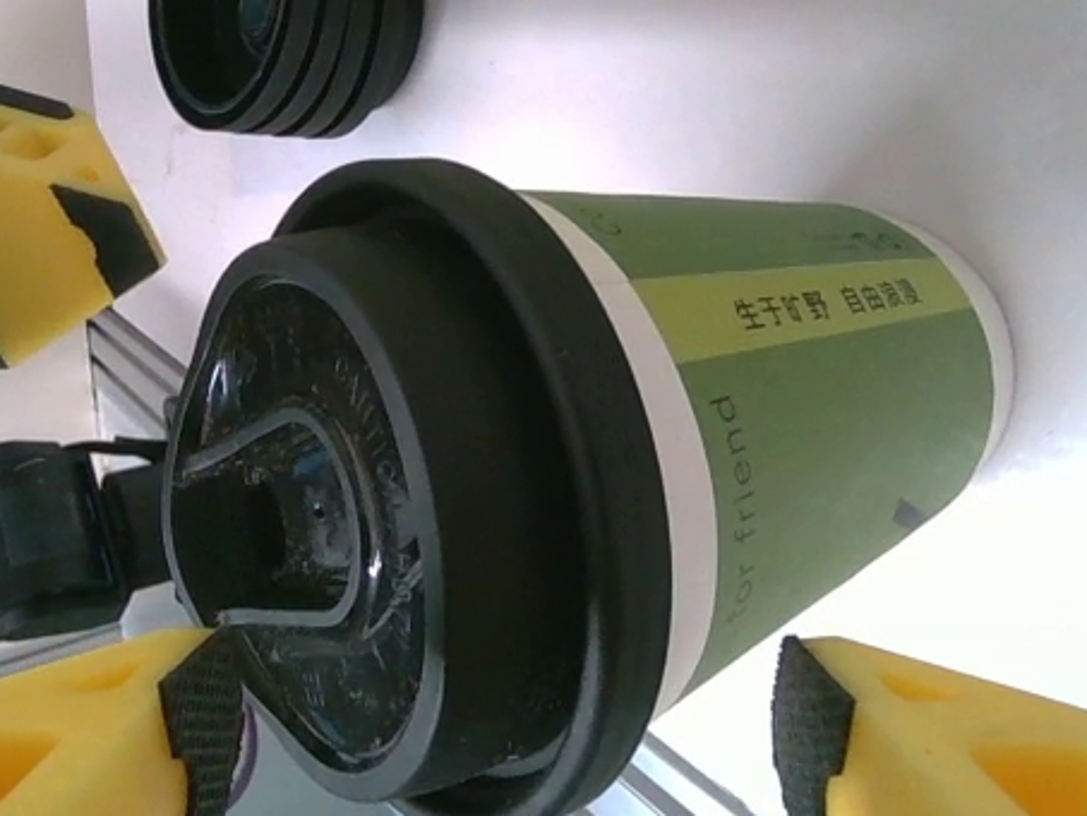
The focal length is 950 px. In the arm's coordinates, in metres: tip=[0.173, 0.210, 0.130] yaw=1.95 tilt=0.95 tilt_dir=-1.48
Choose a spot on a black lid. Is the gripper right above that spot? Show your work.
Black lid: pixel (416, 505)
Where the gripper would land: (564, 651)
Offset right in the image ≈ -0.010 m
Offset up in the image ≈ 0.016 m
Image right, in the arm's axes = (cos(yaw), sin(yaw)) = (cos(1.95), sin(1.95)) = (-0.370, 0.929)
Image up, in the arm's axes = (-sin(yaw), cos(yaw)) = (-0.929, -0.370)
Move = offset right × image right + offset up × image up = -0.010 × (-0.370, 0.929) + 0.016 × (-0.929, -0.370) = (-0.011, -0.015) m
New position = tip + move = (0.173, 0.210) + (-0.011, -0.015) = (0.162, 0.195) m
Length of the move = √((-0.011)² + (-0.015)²) = 0.019 m
Lined up (within 0.02 m)? 0.019 < 0.02, so yes
